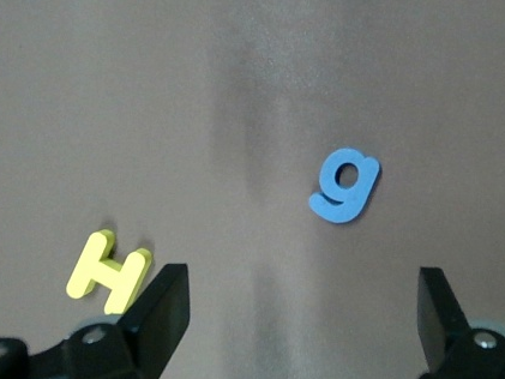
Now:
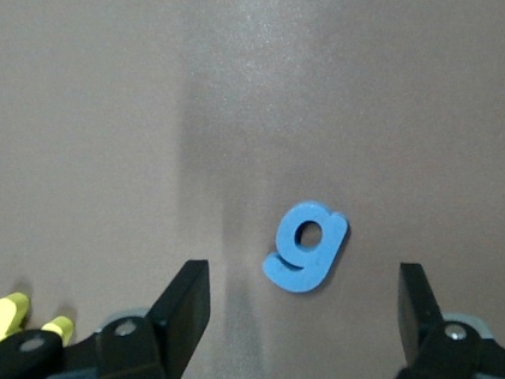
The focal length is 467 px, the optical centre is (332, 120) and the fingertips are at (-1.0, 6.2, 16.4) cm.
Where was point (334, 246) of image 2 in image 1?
[368, 184]
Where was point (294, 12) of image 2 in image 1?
out of view
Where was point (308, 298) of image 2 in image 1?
[347, 228]
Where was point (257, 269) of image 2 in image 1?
[303, 204]
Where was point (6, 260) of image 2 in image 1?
[93, 204]
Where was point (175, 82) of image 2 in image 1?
[229, 50]
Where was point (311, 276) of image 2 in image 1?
[349, 209]
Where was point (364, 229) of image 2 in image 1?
[393, 171]
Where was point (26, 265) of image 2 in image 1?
[110, 207]
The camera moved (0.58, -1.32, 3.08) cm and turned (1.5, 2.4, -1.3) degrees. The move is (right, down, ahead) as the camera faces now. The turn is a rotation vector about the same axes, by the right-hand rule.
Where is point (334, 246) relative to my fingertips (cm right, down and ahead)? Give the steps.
Same point in image 1: (368, 184)
Lens distortion: small
Corrected for the turn = (368, 184) rotated by (-1.5, -2.4, 1.3) degrees = (347, 197)
Shift in y = 197 - 246 = -49 px
Pixels from centre = 197 - 120 = 77 px
Depth = (focal length * move down - pixels from centre * move ahead) / shift = (467 * (-1.32) - 77 * 3.08) / (-49) = (-616.44 - 237.16) / (-49) = -853.6 / (-49) = 17.4 cm
Right of the camera = (x - centre x) * depth / focal length = (334 - 332) * 17.4 / 467 = 0.1 cm
Down from the camera = (y - centre y) * depth / focal length = (246 - 120) * 17.4 / 467 = 4.7 cm
From the fingertips = (right, down, depth) - fingertips = (0.1, 4.7, 17.4) - (-1.0, 6.2, 16.4) = (1.1, -1.5, 1.0) cm
Between the fingers? maybe
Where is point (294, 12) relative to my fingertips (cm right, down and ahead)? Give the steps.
Same point in image 1: out of view, so can't triangulate
Depth ≈ 18.8 cm
Right of the camera = (x - centre x) * depth / focal length = (294 - 332) * 18.8 / 467 = -1.5 cm
Down from the camera = (y - centre y) * depth / focal length = (12 - 120) * 18.8 / 467 = -4.3 cm
From the fingertips = (right, down, depth) - fingertips = (-1.5, -4.3, 18.8) - (-1.0, 6.2, 16.4) = (-0.5, -10.5, 2.4) cm
Between the fingers? no
